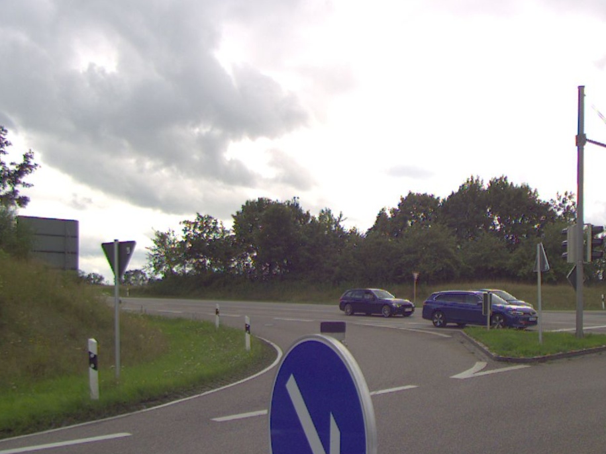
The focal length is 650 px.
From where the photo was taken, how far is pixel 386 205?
78.0 m

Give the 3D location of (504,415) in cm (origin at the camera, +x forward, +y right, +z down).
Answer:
(829, 266, 239)

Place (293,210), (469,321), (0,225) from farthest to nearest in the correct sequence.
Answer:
(293,210)
(0,225)
(469,321)

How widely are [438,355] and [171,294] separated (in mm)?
61919

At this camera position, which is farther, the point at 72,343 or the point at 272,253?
the point at 272,253

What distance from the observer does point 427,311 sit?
26889 mm

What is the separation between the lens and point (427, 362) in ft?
47.5

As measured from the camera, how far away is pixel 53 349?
50.3ft

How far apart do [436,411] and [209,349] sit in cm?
1077

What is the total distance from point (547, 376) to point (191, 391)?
21.7 ft

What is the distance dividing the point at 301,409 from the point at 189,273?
7248 centimetres

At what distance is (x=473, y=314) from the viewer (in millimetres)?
25104

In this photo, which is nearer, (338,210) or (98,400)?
(98,400)

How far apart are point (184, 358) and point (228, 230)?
214ft

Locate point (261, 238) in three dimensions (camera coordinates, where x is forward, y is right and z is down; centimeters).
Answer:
(7202, -448, 126)

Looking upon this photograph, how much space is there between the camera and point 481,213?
72.2 m

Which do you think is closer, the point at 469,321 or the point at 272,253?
the point at 469,321

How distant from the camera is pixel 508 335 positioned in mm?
18358

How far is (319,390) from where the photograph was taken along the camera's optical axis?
11.1 metres

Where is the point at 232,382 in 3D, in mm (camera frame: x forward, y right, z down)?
(12614, -1376, 2916)

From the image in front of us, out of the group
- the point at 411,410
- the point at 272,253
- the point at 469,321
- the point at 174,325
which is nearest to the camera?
the point at 411,410

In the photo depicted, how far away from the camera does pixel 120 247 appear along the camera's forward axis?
495 inches

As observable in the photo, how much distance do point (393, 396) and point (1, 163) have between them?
28.9 metres
